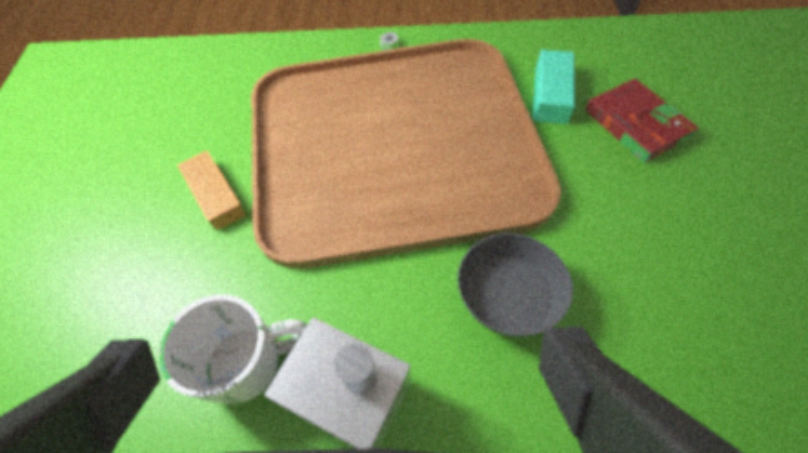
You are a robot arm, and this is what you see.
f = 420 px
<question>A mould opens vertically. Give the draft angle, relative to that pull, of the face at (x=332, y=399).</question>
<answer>90 degrees.</answer>
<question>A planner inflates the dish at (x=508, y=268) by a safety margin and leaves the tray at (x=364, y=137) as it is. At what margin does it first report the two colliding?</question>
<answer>0.7in.</answer>
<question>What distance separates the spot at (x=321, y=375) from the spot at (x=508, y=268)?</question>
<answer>7.1in.</answer>
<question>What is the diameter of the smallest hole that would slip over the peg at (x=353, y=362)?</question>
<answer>0.9in.</answer>
